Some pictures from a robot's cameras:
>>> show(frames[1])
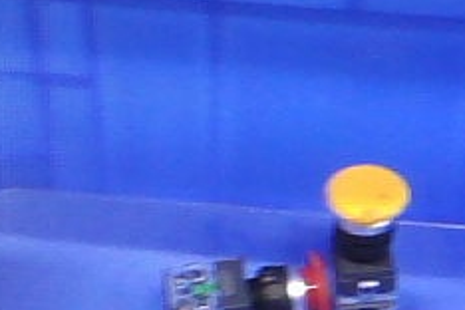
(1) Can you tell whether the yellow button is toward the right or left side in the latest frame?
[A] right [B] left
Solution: A
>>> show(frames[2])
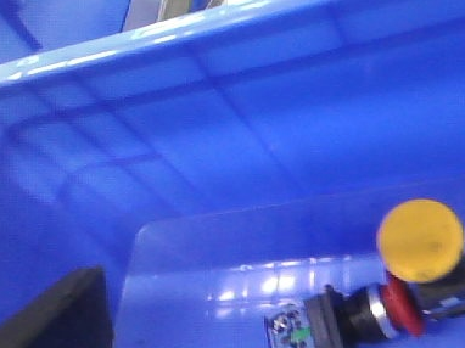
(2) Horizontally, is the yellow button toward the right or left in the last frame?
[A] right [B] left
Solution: A
